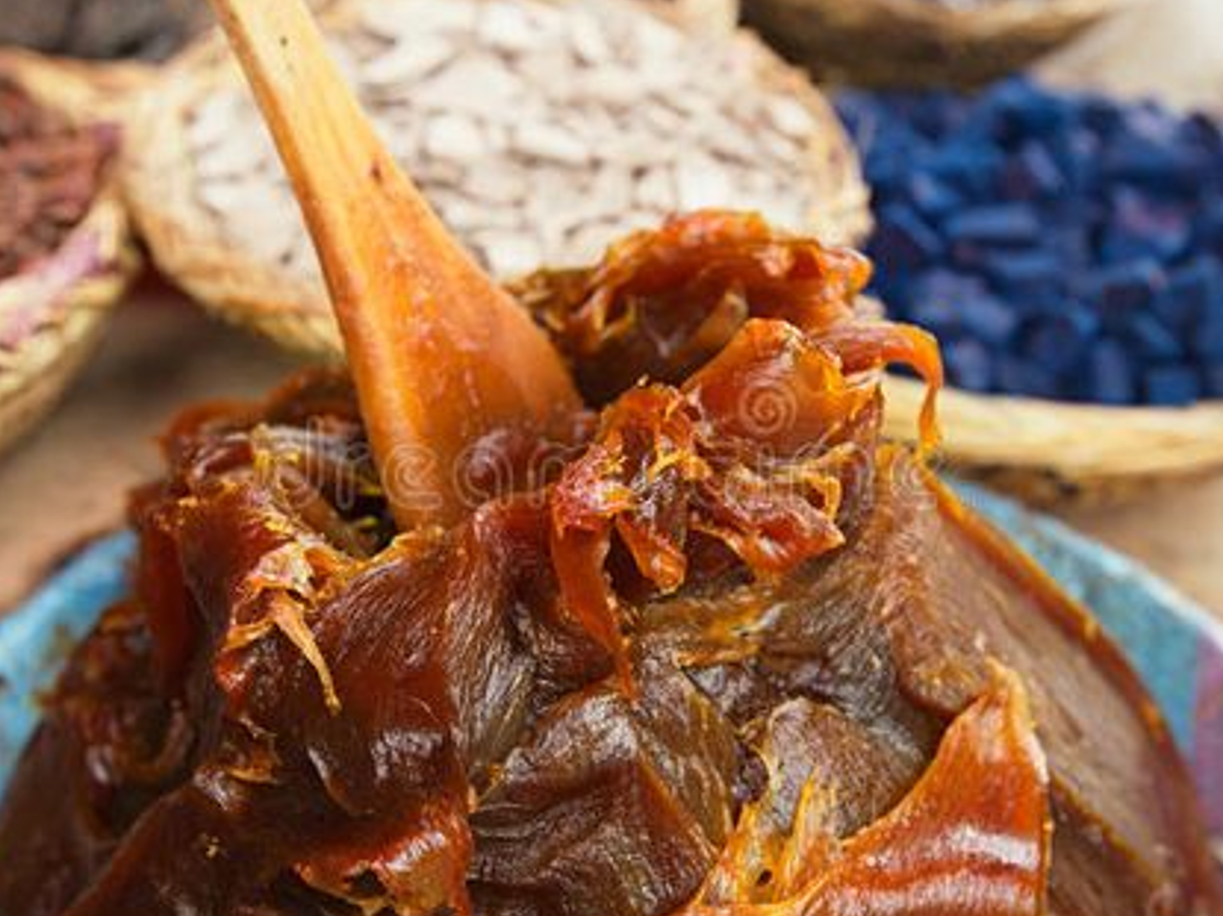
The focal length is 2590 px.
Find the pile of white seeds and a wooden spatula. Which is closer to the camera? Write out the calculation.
Pile of white seeds: pixel (543, 125), depth ~ 83.5 cm
Wooden spatula: pixel (307, 104), depth ~ 56.8 cm
Comparison: 56.8 < 83.5
Closer to the camera: wooden spatula
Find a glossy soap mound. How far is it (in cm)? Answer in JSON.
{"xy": [620, 873], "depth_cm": 51.9}
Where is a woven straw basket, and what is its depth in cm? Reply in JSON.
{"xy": [290, 290], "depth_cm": 77.2}
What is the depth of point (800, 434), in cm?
53.9
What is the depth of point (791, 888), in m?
0.518
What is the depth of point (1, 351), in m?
0.737
